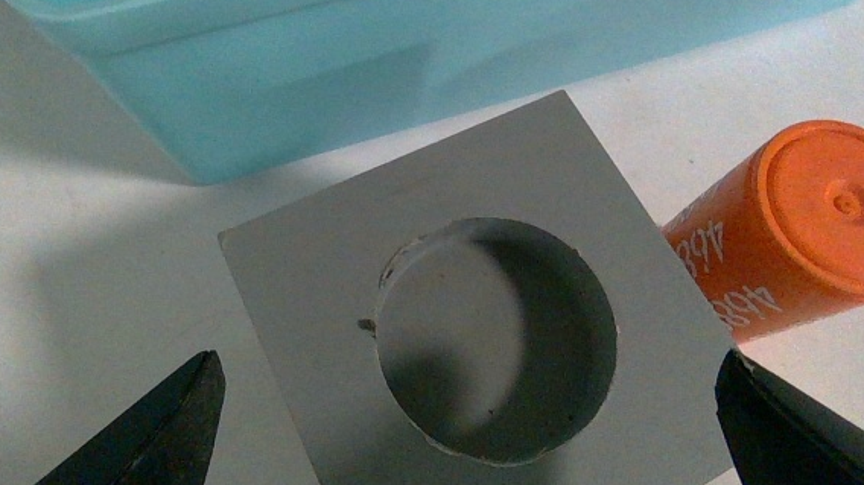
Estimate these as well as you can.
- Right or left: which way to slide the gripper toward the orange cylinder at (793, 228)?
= right
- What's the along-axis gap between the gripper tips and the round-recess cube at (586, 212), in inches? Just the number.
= 1.6
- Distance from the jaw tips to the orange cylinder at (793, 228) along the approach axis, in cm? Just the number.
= 4.1
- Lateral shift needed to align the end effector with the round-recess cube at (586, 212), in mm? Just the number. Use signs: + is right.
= 32
